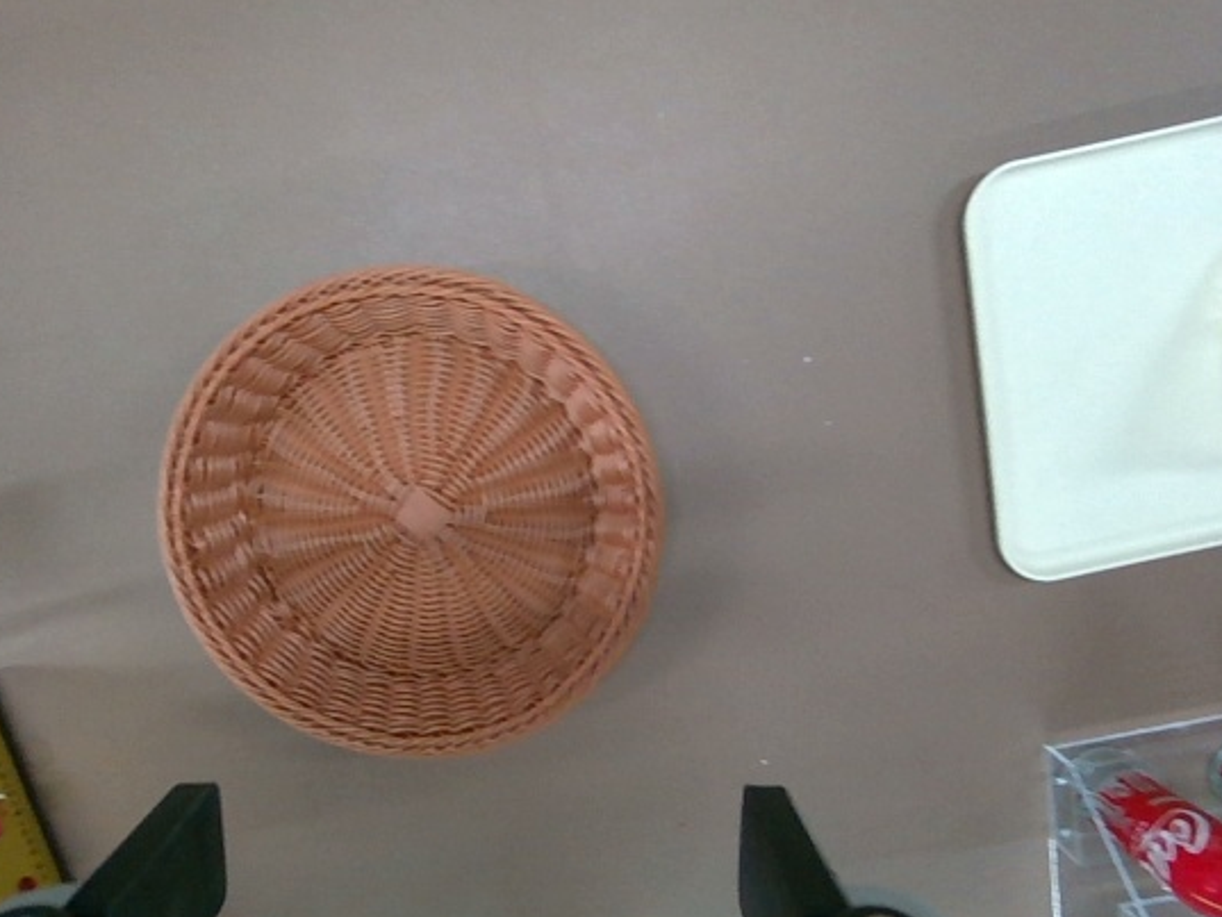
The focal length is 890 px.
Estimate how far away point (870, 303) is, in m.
0.54
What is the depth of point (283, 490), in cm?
55.4
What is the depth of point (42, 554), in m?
0.57
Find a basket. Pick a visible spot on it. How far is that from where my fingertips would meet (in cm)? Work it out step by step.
Where the fingertips would meet: pixel (489, 799), depth ≈ 16.3 cm
Basket: pixel (415, 515), depth ≈ 55.5 cm
Ahead = object depth - fingertip depth = 55.5 - 16.3 = 39.2 cm
Right of the fingertips ≈ -7.6 cm
Down from the fingertips ≈ -5.3 cm
Distance = √(ahead² + right² + down²) = √(39.2² + (-7.6)² + (-5.3)²) = 40.3 cm
